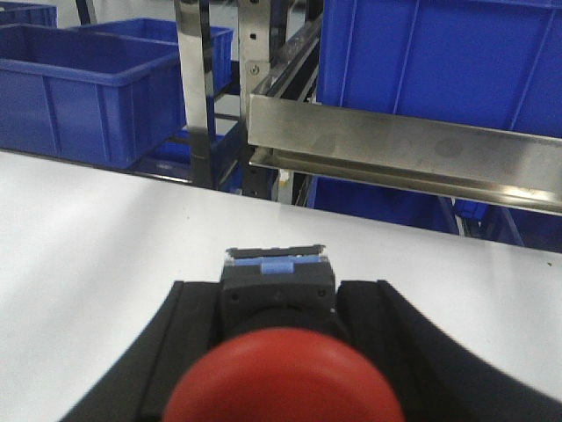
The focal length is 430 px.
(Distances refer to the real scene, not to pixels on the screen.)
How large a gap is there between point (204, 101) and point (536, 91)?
0.456m

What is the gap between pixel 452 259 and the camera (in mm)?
595

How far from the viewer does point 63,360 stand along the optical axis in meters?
0.453

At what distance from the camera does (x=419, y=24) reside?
479 mm

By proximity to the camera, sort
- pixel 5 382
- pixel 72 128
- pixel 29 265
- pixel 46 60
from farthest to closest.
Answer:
1. pixel 46 60
2. pixel 72 128
3. pixel 29 265
4. pixel 5 382

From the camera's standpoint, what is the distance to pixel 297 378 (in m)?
0.073

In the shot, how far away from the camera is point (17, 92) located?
756 mm

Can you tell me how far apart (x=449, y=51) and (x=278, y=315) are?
468 millimetres

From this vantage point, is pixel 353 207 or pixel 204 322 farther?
pixel 353 207

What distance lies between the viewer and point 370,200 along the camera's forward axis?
1.191 metres

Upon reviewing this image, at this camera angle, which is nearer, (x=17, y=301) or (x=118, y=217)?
(x=17, y=301)

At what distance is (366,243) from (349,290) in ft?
1.665

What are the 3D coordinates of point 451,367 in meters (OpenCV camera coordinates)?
(0.031, 0.031, 0.079)

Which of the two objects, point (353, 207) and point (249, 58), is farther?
point (353, 207)

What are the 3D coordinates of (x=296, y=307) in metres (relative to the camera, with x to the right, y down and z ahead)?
(0.004, 0.028, 0.109)

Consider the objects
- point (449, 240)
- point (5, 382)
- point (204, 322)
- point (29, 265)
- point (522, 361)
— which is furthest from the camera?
point (449, 240)

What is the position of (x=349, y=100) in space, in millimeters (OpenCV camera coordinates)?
(86, -120, 542)

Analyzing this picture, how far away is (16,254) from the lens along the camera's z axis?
563mm

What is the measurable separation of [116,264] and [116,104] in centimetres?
30.2

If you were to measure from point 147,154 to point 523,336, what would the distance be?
0.697m

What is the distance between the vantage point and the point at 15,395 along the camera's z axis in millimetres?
423

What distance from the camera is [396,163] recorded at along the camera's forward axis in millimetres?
554

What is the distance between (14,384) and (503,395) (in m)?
0.493
